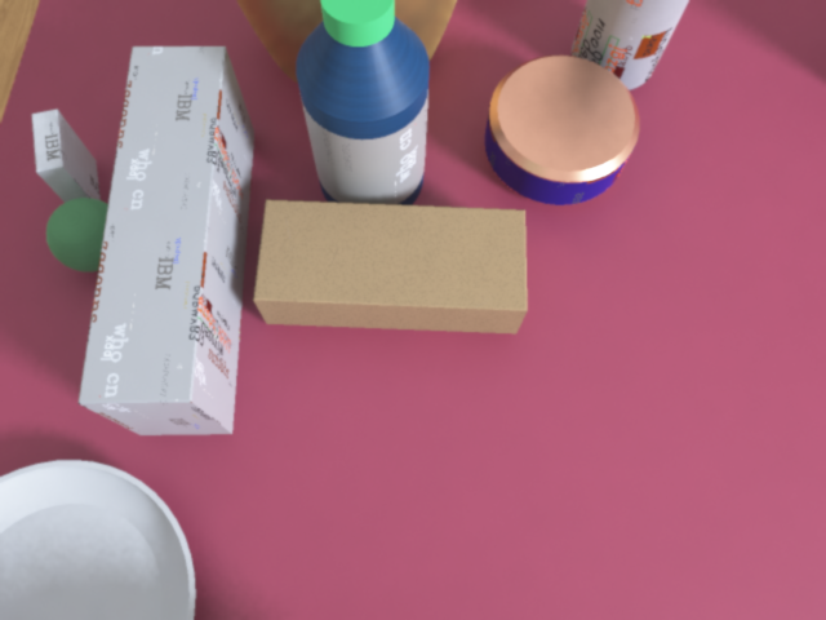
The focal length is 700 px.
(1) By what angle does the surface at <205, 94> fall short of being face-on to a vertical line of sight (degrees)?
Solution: Approx. 0 degrees
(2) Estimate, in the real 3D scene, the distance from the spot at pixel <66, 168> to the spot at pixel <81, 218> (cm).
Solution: Approx. 3 cm
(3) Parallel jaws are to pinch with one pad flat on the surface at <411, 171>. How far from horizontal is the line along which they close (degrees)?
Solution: Approx. 0 degrees
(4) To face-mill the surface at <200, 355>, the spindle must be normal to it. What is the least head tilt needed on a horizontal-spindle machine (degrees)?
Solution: Approx. 2 degrees
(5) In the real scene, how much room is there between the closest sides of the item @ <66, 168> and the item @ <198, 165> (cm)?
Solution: Approx. 4 cm
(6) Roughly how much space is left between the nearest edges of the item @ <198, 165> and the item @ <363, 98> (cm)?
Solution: Approx. 4 cm
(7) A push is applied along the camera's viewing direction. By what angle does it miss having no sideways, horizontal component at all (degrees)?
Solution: Approx. 20 degrees
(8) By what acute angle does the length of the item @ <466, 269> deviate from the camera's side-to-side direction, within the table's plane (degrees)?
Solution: Approx. 2 degrees
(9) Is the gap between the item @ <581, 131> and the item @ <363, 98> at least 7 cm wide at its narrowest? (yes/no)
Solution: No
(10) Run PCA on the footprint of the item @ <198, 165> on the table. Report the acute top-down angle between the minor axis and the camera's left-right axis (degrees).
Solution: Approx. 3 degrees
